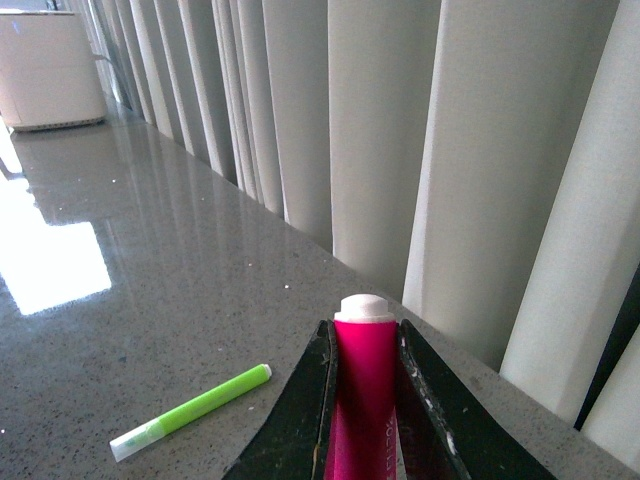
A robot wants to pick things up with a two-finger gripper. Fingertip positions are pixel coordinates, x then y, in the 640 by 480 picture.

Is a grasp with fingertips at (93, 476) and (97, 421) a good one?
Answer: No

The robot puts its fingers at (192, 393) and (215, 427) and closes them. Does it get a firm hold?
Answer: Yes

